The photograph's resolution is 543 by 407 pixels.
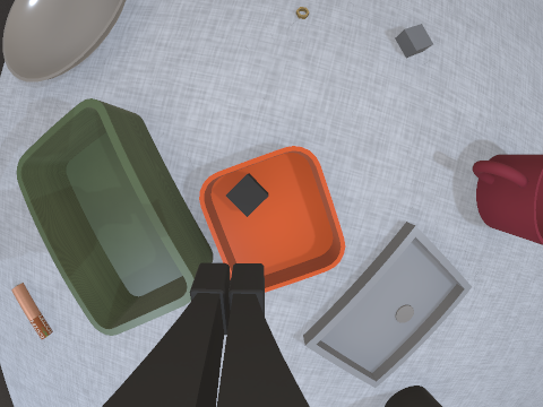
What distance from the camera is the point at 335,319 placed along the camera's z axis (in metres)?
0.229

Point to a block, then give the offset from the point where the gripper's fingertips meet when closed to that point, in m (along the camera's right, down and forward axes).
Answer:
(248, 195), offset (-0.003, -0.033, 0.113)

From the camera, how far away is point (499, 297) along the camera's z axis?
251mm

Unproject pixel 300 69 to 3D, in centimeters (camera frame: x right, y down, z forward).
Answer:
(2.3, -10.8, 21.9)

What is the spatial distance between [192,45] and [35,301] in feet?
1.035

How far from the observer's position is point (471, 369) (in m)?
0.263

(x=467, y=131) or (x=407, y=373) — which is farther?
(x=407, y=373)

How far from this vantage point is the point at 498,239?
0.791ft

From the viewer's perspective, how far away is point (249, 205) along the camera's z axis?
8.18 inches

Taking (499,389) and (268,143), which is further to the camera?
(499,389)

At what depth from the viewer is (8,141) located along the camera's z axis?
220 mm

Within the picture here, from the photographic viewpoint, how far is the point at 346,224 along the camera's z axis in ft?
0.774

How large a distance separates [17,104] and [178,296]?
0.266 metres

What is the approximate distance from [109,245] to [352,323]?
230 mm

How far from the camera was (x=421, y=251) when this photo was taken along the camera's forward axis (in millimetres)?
237

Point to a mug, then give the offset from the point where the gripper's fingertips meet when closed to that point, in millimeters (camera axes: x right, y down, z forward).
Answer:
(519, 200), offset (209, -29, 80)

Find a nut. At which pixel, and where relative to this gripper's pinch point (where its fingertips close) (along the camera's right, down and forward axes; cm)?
(302,9), offset (3.9, -18.9, 11.4)

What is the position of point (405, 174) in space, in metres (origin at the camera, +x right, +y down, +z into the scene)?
(0.114, -0.024, 0.231)

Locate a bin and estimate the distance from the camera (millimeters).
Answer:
[112,217], 230 millimeters

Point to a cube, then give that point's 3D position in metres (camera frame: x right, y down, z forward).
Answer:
(413, 41), at (0.116, -0.133, 0.196)

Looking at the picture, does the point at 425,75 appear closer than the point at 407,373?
Yes

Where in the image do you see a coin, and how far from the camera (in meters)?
[404, 313], 0.243 meters

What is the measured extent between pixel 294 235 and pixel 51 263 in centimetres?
24.6
